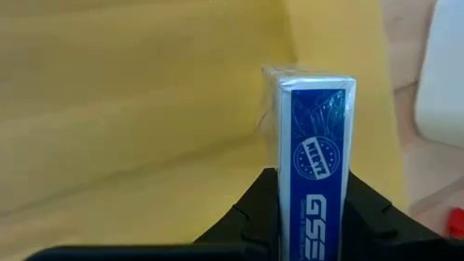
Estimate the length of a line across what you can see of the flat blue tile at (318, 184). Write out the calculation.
Physical size ≈ 1.6 cm
Endpoints: (278, 184), (347, 184)
Size in the image = 347 − 278 = 69 px
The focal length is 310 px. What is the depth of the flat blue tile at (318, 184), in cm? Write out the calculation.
Depth = focal length × physical size ÷ size in the image = 310 × 1.6 ÷ 69 = 7.2 cm
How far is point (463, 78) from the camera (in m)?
0.201
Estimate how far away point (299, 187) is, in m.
0.072
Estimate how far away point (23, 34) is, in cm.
13.7
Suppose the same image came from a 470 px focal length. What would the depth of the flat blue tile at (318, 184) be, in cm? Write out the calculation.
Depth = focal length × physical size ÷ size in the image = 470 × 1.6 ÷ 69 = 10.9 cm
